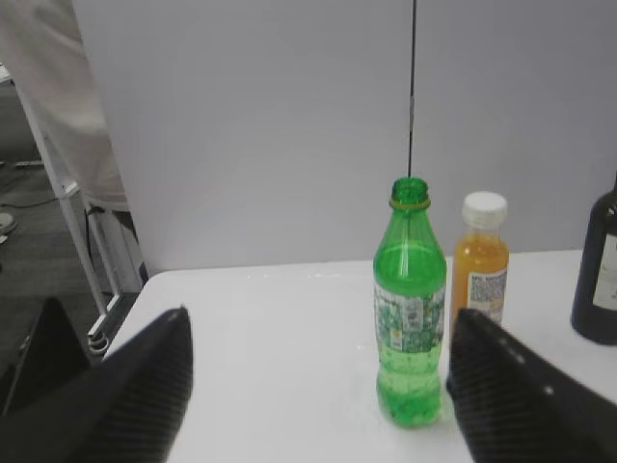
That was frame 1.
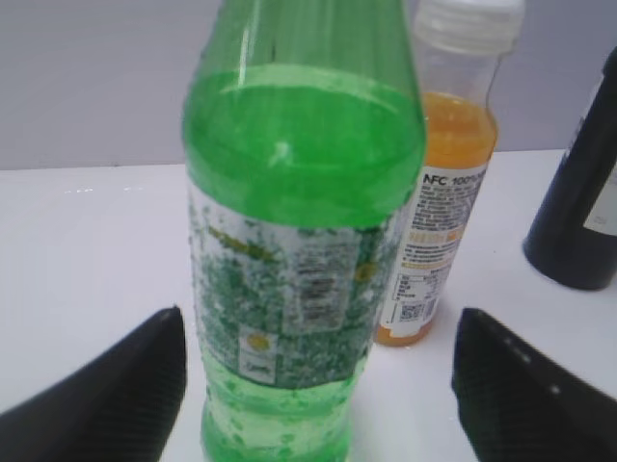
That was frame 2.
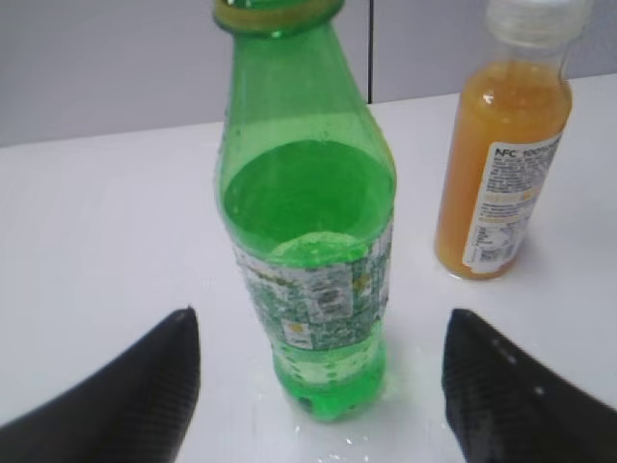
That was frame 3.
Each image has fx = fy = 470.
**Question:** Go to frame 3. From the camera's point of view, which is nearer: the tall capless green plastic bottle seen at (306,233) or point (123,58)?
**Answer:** Comparing the tall capless green plastic bottle seen at (306,233) with point (123,58), the nearer to the camera is the tall capless green plastic bottle seen at (306,233).

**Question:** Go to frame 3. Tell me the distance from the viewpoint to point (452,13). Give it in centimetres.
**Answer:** The range from the camera to point (452,13) is 38.8 cm.

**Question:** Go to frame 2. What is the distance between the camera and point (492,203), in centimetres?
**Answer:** By my estimate, point (492,203) is 39.3 cm from the camera.

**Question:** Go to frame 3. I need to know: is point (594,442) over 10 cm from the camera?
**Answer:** No

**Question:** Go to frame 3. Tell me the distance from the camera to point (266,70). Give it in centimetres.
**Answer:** Point (266,70) appears at a camera distance of 11.8 cm.

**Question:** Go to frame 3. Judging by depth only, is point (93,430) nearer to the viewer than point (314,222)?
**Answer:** Yes

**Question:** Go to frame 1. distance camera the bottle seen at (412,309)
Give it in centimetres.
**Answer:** From the lens, the bottle seen at (412,309) is about 38.4 cm away.

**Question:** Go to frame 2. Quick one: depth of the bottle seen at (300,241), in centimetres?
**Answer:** The distance between the lens and the bottle seen at (300,241) is 10.4 cm.

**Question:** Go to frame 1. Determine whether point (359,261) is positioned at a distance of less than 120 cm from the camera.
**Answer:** Yes

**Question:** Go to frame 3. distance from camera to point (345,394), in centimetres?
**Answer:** Point (345,394) appears at a camera distance of 24.4 cm.

